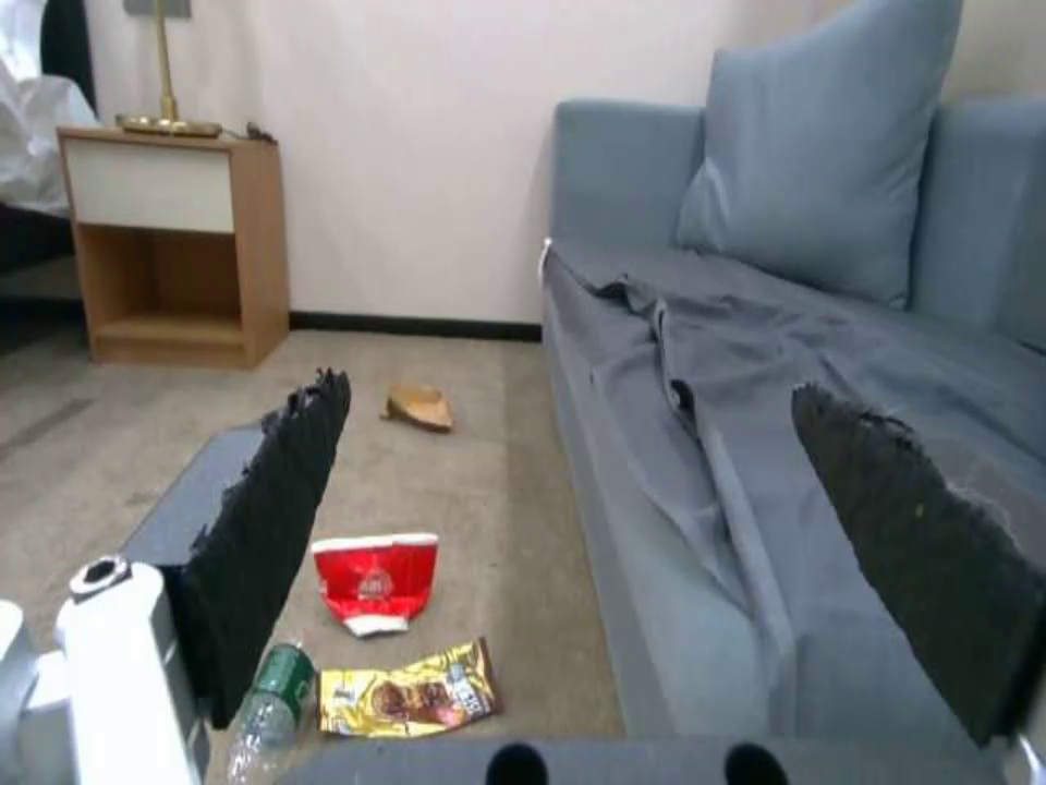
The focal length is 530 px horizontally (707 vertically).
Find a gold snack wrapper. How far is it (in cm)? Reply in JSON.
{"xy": [441, 693], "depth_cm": 65.0}
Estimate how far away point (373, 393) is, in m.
1.368
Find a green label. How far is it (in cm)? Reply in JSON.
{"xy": [289, 672], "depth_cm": 58.2}
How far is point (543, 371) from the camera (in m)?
1.585
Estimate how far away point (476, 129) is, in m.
1.635
